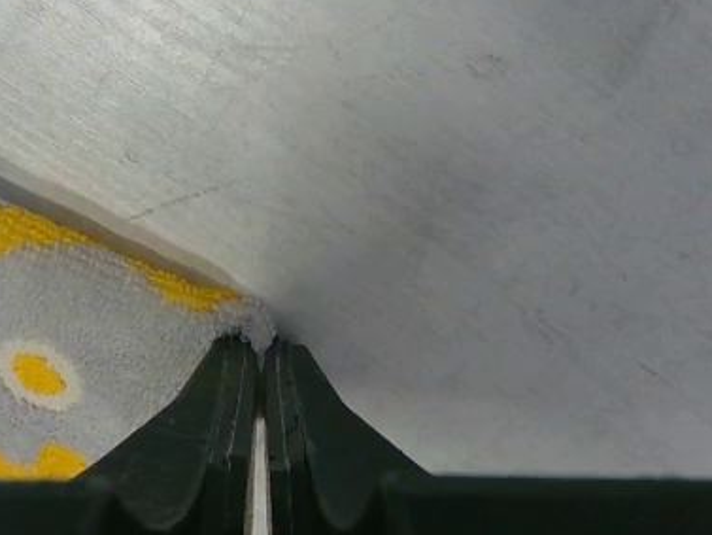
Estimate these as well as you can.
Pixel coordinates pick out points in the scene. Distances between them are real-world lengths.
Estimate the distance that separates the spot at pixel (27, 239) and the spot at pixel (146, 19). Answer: 4.9cm.
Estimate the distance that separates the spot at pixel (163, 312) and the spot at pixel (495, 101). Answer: 7.2cm.
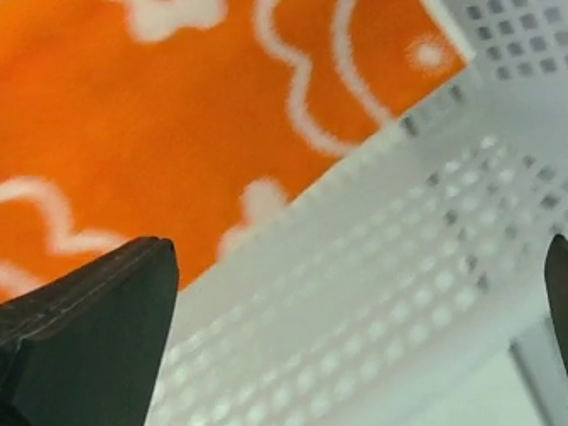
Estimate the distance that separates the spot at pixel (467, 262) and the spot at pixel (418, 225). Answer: 3.2cm.
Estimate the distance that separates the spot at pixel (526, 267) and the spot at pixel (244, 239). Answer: 11.0cm.
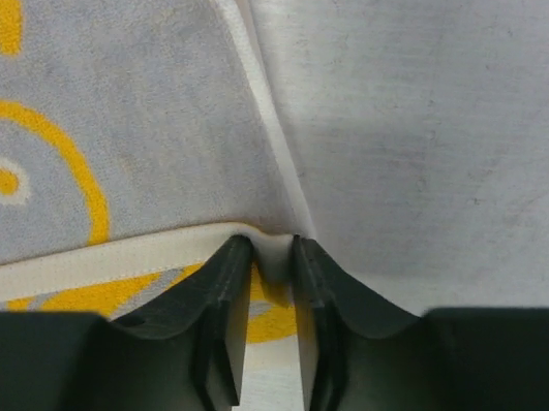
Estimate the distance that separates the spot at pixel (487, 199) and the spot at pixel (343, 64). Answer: 7.0cm.
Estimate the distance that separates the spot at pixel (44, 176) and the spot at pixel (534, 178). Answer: 17.8cm.
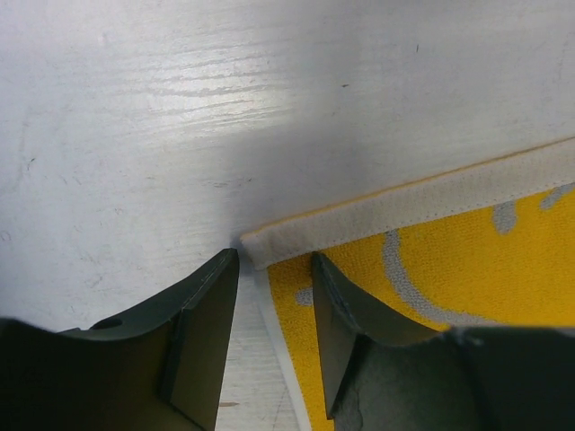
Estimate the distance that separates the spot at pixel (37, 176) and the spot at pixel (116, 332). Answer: 11.4cm.
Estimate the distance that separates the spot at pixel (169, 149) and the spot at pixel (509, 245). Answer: 14.3cm.
